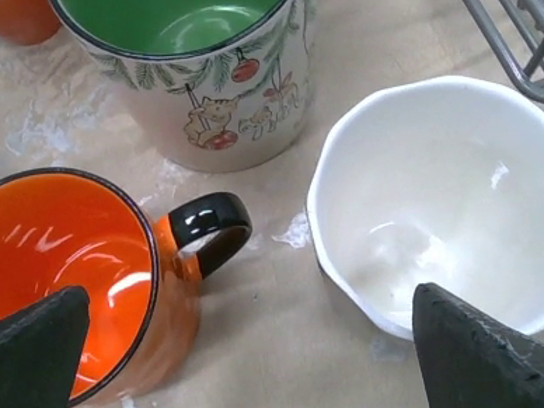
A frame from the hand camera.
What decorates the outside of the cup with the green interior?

It has a festive design with green pine sprigs, red ornaments and small animal figures.

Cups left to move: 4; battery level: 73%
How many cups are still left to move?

4 cups

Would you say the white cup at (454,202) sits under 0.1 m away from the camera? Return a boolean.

False

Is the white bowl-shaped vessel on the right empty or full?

Empty

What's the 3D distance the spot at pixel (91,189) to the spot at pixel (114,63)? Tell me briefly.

0.047 m

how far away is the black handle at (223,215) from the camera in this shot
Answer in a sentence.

It's about 0.207 m away.

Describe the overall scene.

Several colourful cups and a white vessel sit on a worn, light-coloured surface, seen from above. Two dark gripper fingers reach in from the lower edge, and part of a metal wire rack shows in the top right corner.

